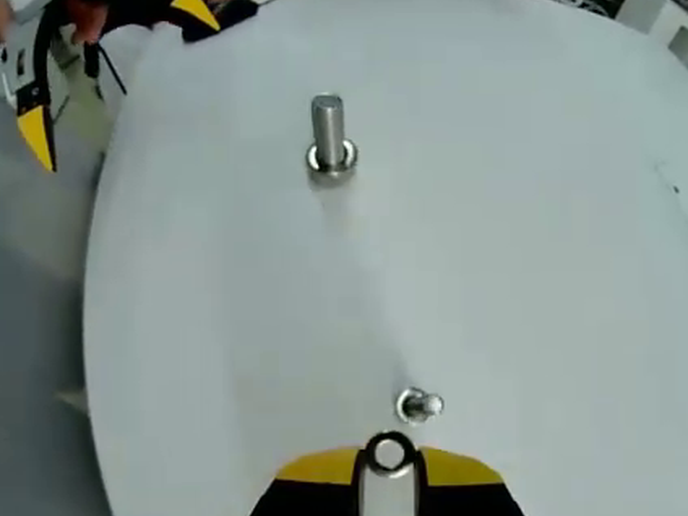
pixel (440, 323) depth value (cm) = 19.4
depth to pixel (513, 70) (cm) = 31.3
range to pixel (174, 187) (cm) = 25.0
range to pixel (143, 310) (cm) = 20.6
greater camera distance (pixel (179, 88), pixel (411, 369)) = pixel (179, 88)
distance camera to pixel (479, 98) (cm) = 28.5
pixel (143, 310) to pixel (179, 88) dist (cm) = 24.9
